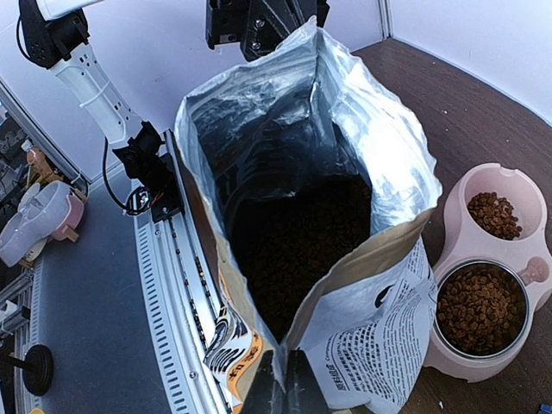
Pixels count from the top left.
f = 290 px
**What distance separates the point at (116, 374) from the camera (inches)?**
Estimated at 14 in.

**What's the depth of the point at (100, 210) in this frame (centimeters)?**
Approximately 62 cm.

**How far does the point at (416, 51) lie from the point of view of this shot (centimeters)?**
Close to 67 cm.

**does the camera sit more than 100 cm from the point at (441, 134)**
No.

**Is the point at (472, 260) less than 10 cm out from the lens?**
No.

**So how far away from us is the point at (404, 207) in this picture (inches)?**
Approximately 4 in.

